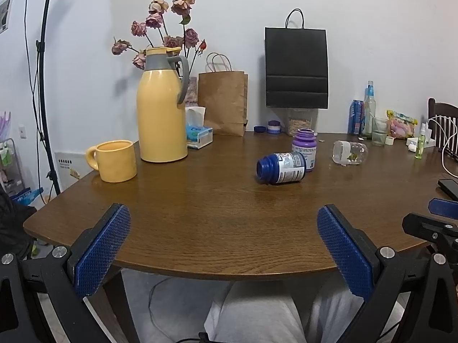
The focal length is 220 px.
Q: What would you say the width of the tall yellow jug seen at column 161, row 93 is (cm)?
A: 12.8 cm
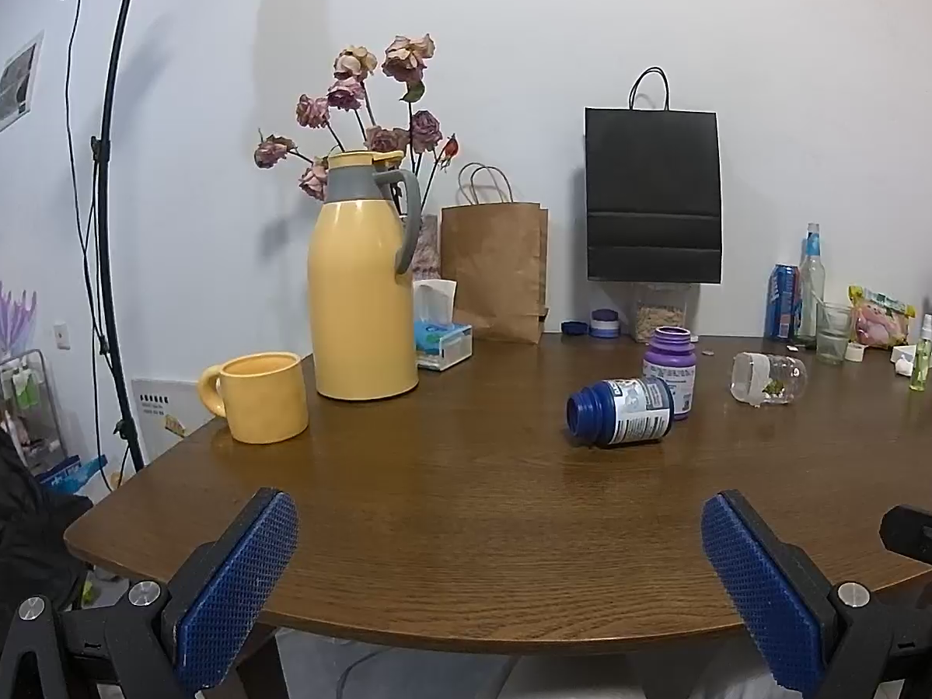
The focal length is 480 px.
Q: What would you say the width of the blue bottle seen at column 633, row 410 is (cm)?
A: 6.2 cm
